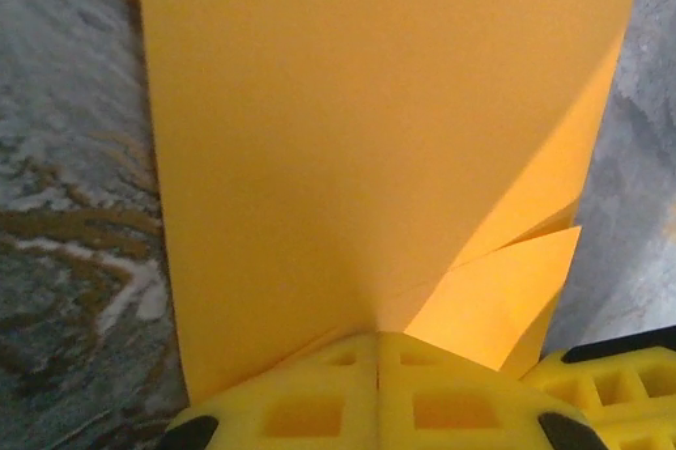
The sheet at (386, 89) is located 5 centimetres from the end effector's fingertips.
